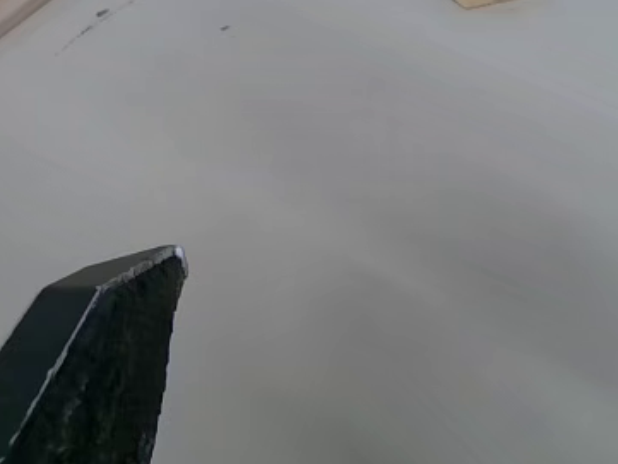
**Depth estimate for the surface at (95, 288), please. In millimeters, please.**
about 74 mm

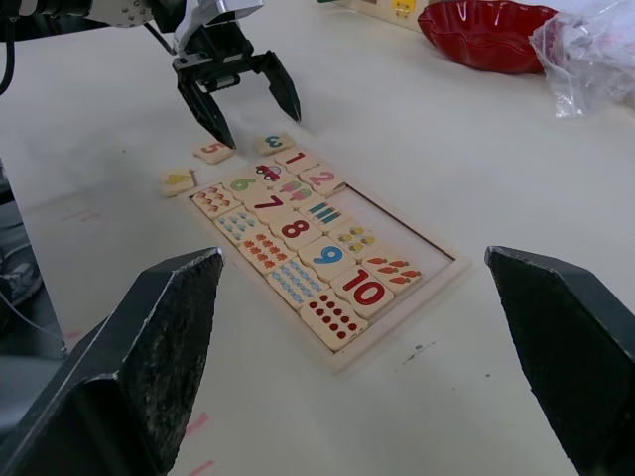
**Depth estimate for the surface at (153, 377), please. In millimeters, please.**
about 63 mm

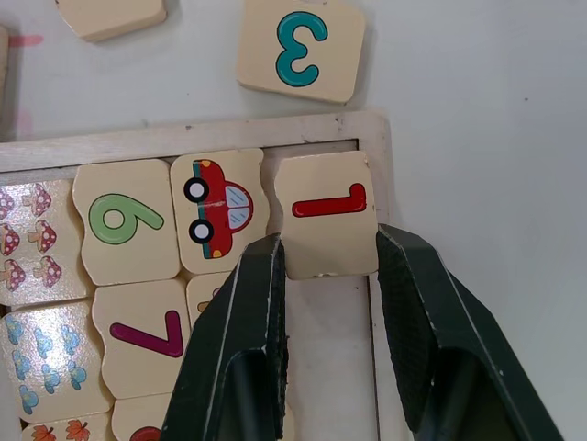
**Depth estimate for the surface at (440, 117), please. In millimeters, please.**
about 108 mm

